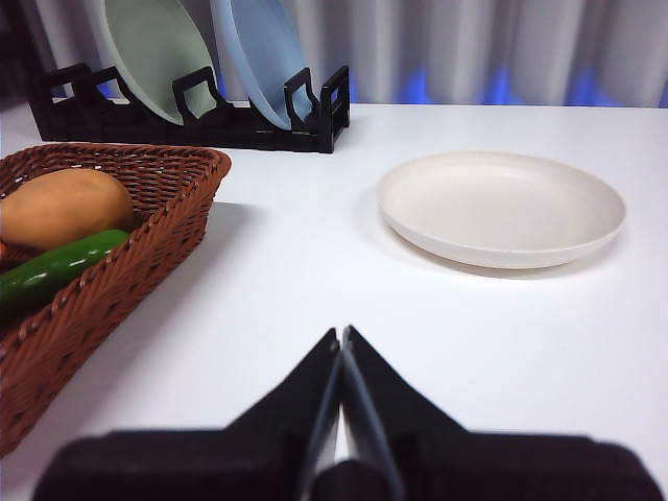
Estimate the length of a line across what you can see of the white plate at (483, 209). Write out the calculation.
Actual size ≈ 18.8 cm
Edges: (380, 204), (624, 216)
Size in the image = √((624 − 380)² + (216 − 204)²) = 244 px
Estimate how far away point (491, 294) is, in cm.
32.8
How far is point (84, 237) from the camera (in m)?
0.32
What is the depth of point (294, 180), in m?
0.52
